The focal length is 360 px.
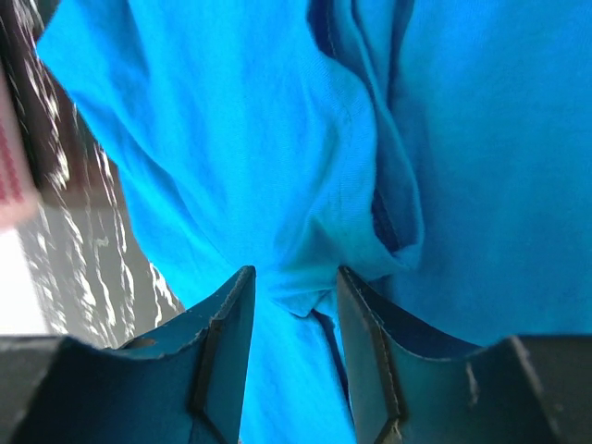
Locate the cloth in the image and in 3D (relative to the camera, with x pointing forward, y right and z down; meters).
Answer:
(231, 139), at (0.166, -0.031, -0.040)

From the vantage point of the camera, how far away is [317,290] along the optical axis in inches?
6.25

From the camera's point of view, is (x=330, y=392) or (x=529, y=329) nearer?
(x=529, y=329)

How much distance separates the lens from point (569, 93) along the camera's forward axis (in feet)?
0.292

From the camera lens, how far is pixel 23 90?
331 mm

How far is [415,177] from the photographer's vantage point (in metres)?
0.119

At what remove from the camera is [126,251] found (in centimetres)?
29.6

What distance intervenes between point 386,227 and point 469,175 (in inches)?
1.29

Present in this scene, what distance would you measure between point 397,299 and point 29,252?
0.584 m

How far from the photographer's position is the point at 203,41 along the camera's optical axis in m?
0.157

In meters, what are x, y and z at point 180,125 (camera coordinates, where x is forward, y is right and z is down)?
(0.184, -0.061, -0.051)

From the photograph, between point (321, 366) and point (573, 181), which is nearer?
point (573, 181)

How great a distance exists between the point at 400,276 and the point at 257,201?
0.072 meters

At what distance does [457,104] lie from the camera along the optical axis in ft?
0.343

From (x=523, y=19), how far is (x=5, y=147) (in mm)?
432

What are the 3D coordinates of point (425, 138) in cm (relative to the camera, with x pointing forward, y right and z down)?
(11.3, 3.9, -2.7)

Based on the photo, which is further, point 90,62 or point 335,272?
point 90,62

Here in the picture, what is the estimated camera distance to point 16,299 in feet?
2.017
